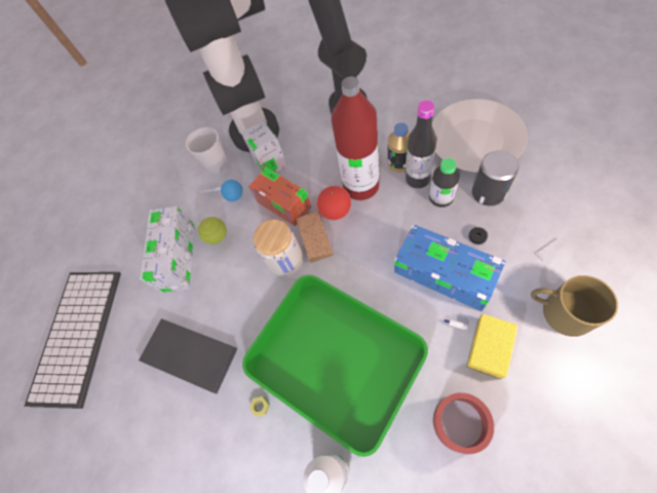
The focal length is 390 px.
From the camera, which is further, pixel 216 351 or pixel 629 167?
pixel 629 167

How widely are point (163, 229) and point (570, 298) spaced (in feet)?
2.814

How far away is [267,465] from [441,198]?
2.105 ft

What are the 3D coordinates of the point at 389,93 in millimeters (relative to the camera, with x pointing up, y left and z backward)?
(416, -167, -1071)

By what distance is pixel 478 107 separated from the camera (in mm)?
989

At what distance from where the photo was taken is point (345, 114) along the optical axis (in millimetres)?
712

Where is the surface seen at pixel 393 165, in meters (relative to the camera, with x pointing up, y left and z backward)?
(0.193, -0.156, -0.939)

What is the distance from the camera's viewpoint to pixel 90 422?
31.41 inches

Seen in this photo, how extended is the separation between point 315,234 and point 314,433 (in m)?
0.405

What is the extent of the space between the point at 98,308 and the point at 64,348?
0.105m

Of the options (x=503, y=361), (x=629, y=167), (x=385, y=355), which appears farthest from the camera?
(x=629, y=167)

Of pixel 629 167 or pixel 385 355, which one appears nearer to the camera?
pixel 385 355

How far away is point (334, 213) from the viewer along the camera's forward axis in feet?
2.858

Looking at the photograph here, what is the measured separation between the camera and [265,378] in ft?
2.576

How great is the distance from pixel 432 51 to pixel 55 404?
4.161ft

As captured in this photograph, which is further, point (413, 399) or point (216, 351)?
point (216, 351)

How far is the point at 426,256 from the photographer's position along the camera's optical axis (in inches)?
30.67

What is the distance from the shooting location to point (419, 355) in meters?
0.763

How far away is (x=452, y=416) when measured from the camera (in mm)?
713

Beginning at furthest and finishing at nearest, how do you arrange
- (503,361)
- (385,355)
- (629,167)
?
(629,167) > (385,355) > (503,361)

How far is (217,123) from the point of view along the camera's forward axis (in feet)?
3.646

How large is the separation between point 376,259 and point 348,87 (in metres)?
0.364

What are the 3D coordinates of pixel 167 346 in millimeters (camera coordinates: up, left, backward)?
(-210, 338, -824)
